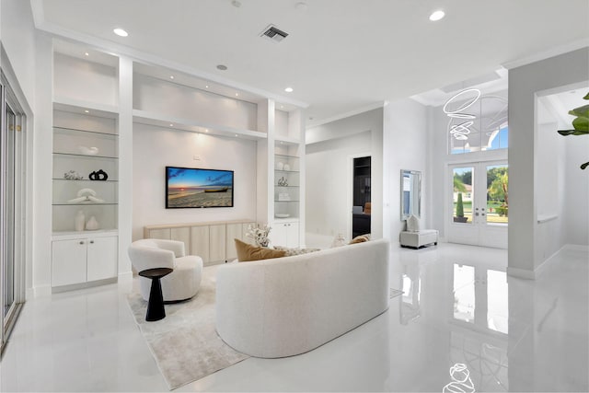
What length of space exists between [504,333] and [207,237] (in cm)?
441

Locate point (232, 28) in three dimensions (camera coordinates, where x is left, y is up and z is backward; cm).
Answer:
(83, 226, -368)

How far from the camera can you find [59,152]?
12.8ft

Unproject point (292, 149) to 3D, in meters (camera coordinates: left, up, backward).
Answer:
(0.06, 1.13, -6.58)

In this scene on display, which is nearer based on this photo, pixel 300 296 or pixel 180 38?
pixel 300 296

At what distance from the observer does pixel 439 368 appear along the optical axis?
212 cm

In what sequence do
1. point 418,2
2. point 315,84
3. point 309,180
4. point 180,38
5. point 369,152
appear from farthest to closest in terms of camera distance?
point 309,180 > point 369,152 > point 315,84 > point 180,38 > point 418,2

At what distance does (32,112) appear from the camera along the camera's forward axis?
11.4 ft

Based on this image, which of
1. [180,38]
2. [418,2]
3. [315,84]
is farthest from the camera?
[315,84]

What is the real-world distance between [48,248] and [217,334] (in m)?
2.80

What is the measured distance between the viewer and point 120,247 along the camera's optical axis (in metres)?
4.12

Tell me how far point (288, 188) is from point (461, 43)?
4129 mm

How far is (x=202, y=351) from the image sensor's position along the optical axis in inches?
91.0

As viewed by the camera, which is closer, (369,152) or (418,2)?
(418,2)

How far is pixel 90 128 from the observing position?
4.21 meters

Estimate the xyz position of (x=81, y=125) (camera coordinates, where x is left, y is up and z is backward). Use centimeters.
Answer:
(321, 107, -413)

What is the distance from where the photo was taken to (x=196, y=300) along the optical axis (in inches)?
135

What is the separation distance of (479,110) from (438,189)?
2333mm

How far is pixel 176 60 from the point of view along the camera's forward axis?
4.54 metres

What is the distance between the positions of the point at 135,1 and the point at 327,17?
2.27 m

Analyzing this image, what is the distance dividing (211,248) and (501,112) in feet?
25.6

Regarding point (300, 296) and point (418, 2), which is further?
point (418, 2)

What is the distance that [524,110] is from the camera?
176 inches
